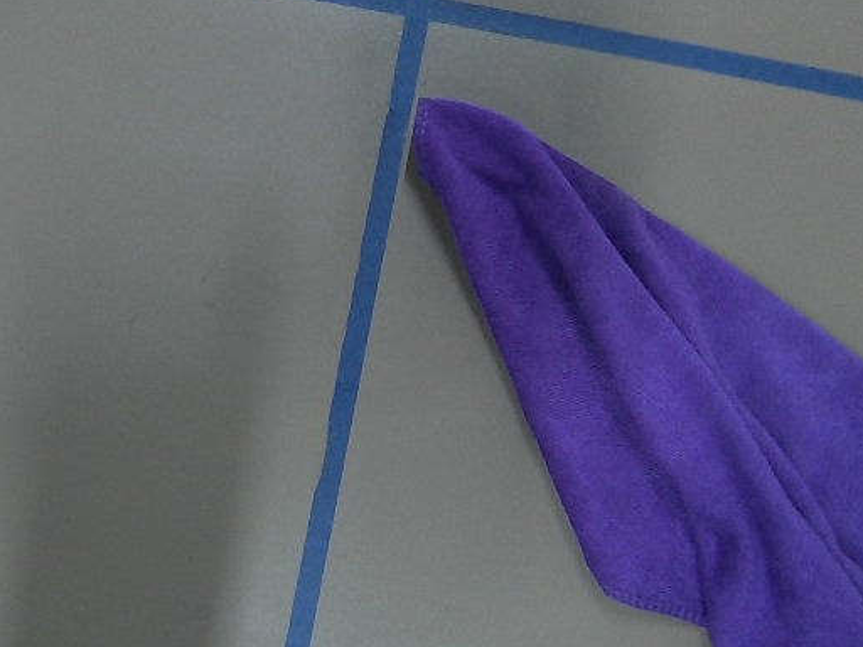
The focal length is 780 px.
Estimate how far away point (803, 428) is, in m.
0.321
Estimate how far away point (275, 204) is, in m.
0.323
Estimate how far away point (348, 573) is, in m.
0.323
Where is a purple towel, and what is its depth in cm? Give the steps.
Pixel: (702, 422)
Endpoints: (549, 470), (841, 347)
Apparent size = sqrt((841 - 549)^2 + (470 - 347)^2) = 317 px
Real size ≈ 13.0 cm
Distance = focal length * real size / apparent size = 780 * 13.0 / 317 = 32.0 cm
